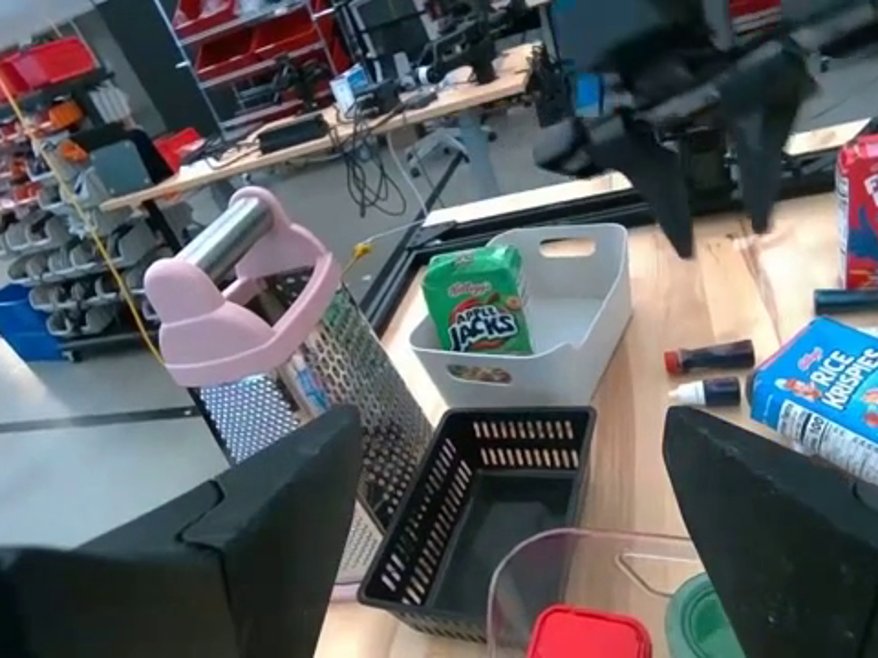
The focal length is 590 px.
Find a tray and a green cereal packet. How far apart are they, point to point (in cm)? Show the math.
Tray: at (498, 490), depth ≈ 42.8 cm
Green cereal packet: at (472, 282), depth ≈ 45.5 cm
Difference across the image ≈ 15.4 cm
Depth difference = 45.5 - 42.8 = 2.7 cm
Distance = √(difference across the image² + depth difference²) = √(15.4² + 2.7²) = 15.6 cm
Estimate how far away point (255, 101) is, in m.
4.710
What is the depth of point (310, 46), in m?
4.434
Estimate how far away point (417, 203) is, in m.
3.424
